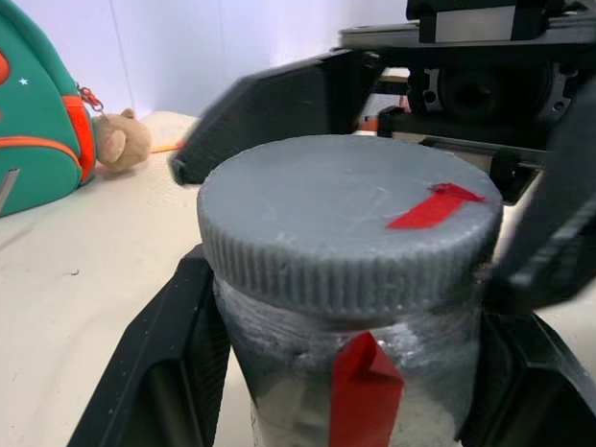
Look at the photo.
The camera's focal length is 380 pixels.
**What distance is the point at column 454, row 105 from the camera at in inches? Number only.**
4.7

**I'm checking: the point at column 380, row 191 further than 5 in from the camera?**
Nope

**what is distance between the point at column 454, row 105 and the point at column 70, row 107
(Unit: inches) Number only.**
18.1

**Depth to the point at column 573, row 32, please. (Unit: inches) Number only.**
3.6

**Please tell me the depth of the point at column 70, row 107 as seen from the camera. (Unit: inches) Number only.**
17.2

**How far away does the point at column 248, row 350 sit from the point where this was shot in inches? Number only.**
2.5

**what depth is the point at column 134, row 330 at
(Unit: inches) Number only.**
2.5

